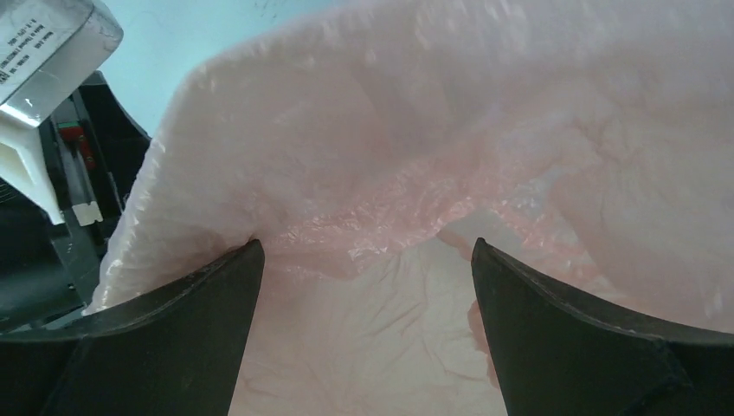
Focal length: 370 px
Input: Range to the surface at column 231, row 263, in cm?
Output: about 11.7 cm
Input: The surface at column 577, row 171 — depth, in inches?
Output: about 11.8 in
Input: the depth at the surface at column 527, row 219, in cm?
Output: about 30.1 cm
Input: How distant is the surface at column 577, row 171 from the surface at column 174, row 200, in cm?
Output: about 29.4 cm
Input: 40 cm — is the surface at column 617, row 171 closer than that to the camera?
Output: yes
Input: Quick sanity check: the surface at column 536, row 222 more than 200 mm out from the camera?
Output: yes
